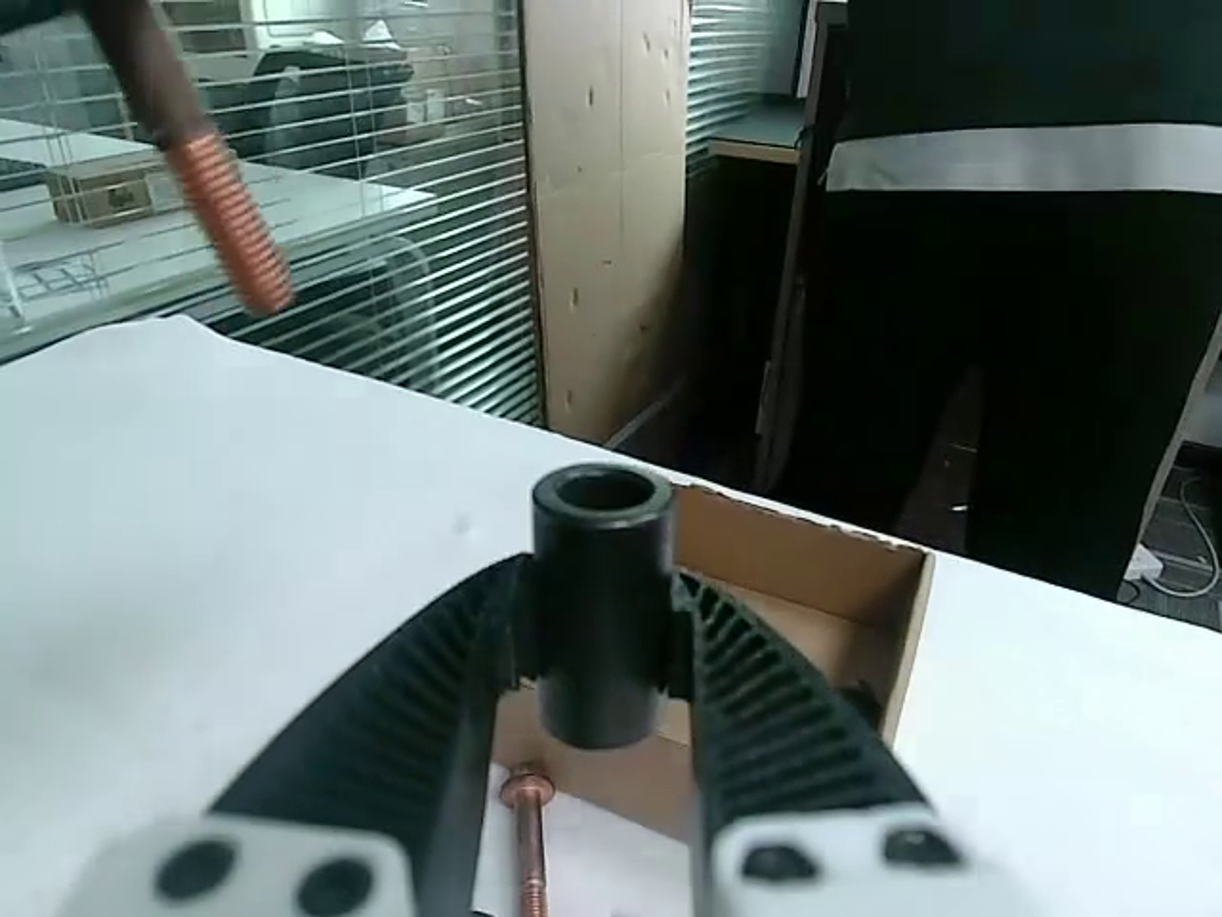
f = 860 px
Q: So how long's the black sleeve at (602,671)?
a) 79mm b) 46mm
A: b
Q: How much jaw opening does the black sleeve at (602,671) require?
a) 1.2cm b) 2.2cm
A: b
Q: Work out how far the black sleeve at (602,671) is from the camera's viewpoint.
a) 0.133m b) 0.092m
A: a
